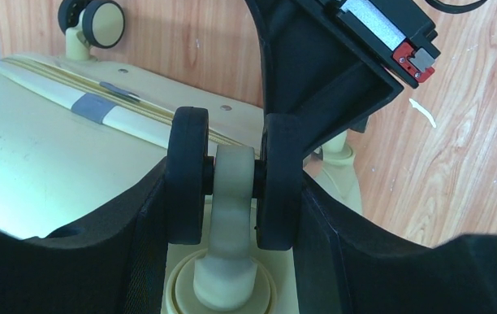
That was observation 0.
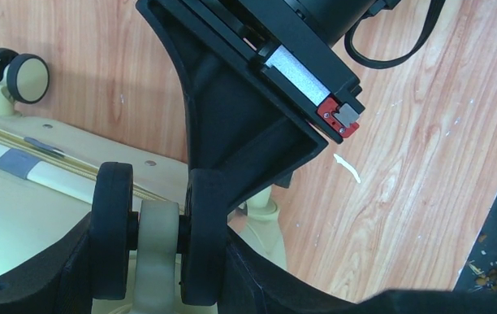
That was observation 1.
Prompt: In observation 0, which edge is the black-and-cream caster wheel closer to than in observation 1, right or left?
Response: Right

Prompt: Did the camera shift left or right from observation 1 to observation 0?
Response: Left

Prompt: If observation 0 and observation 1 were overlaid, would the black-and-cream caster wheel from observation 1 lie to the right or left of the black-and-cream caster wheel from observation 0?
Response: Left

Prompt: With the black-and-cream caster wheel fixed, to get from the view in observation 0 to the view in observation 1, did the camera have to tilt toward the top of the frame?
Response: Yes

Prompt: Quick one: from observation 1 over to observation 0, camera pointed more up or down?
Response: Down

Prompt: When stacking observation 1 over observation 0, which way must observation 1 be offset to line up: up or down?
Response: Up

